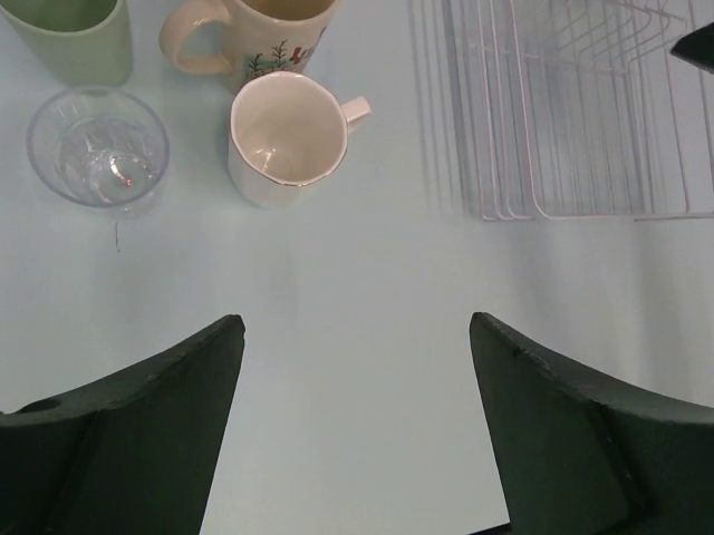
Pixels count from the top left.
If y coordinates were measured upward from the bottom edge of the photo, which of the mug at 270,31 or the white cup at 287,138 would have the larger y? The mug
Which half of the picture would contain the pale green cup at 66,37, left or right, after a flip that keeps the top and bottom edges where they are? Right
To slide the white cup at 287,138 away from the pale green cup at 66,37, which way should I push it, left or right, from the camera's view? Right
